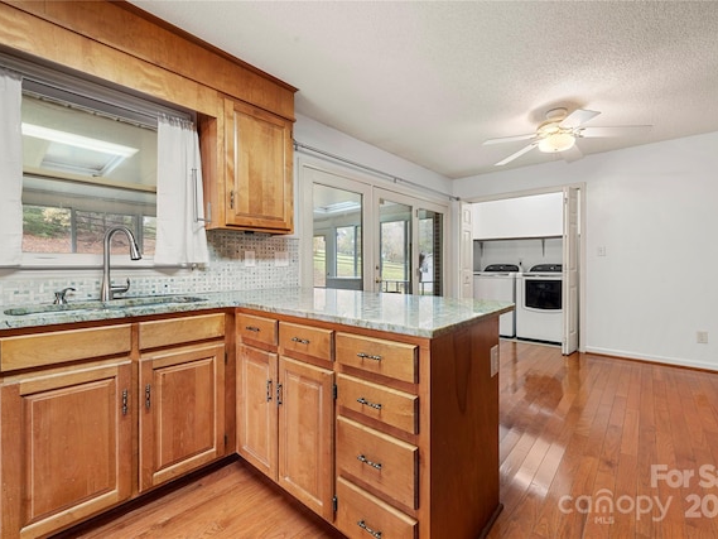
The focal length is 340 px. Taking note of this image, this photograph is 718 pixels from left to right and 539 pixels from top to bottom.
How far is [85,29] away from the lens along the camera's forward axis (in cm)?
164

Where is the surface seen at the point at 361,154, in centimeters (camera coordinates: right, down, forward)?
(4, -125, 365)

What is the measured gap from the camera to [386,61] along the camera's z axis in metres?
2.17

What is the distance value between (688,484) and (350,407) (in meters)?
1.84

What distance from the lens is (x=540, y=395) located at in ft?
9.02

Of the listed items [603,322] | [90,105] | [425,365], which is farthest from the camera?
[603,322]

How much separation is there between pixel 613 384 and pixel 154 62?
166 inches

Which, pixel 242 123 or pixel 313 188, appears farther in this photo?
pixel 313 188

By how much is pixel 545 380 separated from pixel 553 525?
194 centimetres

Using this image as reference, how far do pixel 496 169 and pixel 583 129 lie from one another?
201cm

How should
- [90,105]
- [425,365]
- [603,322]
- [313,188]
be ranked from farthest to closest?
[603,322] > [313,188] > [90,105] > [425,365]

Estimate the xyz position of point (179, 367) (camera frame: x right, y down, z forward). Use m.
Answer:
(-0.88, 0.49, 1.72)

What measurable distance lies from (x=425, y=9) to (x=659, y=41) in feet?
4.69

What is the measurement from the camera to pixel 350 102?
9.07 feet

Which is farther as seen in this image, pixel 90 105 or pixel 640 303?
pixel 640 303

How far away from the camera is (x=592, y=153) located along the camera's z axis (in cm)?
390

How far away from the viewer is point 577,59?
6.84 feet

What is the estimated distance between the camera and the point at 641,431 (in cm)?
212

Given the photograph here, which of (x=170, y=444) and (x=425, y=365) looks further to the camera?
(x=170, y=444)

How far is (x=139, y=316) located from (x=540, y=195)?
15.3ft

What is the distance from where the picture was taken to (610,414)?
93.2 inches

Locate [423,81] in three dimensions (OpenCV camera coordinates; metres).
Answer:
(0.47, -1.36, 2.40)

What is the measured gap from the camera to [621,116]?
2.88 m
